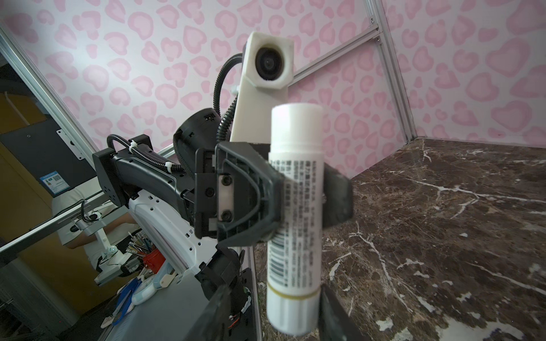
Prompt: Which side of the frame, left or right, holds the marble seen at (438,250)?
Response: Right

Prompt: Cropping steadily from the left border, which object starts losing pixels first: the marble seen at (438,250) or the white glue stick seen at (296,157)?
Response: The white glue stick

